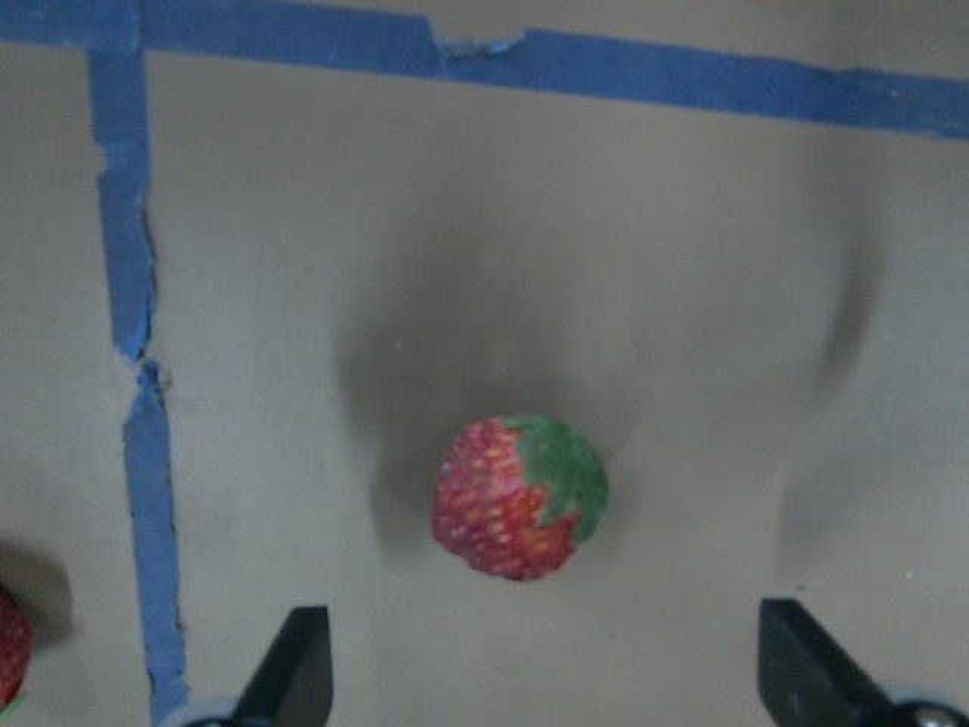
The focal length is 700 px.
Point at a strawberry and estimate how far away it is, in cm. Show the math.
Pixel: (523, 491)
Edge pixels: (484, 569), (553, 420)
Apparent size = √((553 - 484)² + (569 - 420)²) = 164 px
Real size ≈ 3.1 cm
Depth = focal length · real size / apparent size = 700 · 3.1 / 164 = 13.2 cm
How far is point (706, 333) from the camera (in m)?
0.143
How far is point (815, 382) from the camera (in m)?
0.147
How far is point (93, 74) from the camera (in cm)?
12.2
